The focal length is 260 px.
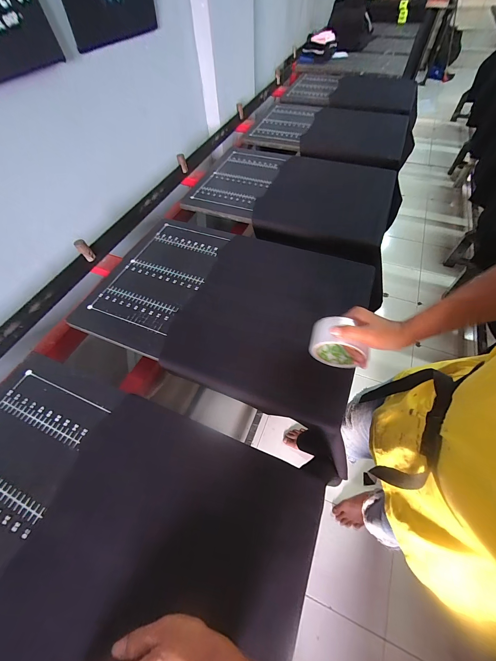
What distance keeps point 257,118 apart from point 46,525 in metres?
1.556

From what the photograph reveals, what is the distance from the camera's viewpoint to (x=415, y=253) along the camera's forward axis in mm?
1843

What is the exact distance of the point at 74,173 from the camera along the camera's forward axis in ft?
3.663

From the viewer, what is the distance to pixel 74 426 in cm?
44.2

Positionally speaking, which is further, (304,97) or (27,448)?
(304,97)

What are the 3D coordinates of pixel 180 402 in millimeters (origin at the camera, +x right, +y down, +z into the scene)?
(-288, 307, 1113)

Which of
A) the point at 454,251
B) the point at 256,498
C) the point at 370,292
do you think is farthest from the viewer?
the point at 454,251

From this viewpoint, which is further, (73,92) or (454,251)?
(454,251)

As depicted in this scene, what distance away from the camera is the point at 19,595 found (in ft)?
1.062

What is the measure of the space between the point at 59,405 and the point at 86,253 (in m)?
0.367

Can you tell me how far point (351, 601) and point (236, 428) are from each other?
0.693m

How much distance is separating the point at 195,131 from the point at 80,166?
1.681 feet

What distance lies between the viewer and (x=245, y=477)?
1.264 ft

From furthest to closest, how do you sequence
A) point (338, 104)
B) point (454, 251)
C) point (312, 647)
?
point (454, 251) > point (338, 104) > point (312, 647)

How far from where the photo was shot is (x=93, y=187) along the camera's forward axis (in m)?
1.196

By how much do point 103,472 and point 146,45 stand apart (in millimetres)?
1095

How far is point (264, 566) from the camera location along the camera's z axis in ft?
1.079

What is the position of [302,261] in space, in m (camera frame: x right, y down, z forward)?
(0.129, -0.161, 0.607)

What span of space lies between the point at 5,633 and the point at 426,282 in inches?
78.13

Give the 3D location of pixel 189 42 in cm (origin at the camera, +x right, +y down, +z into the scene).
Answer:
(-18.6, -92.3, 83.1)

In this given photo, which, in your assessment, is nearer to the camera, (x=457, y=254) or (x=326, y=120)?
(x=326, y=120)

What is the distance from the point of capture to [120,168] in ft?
3.795

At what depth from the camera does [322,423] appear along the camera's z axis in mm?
433
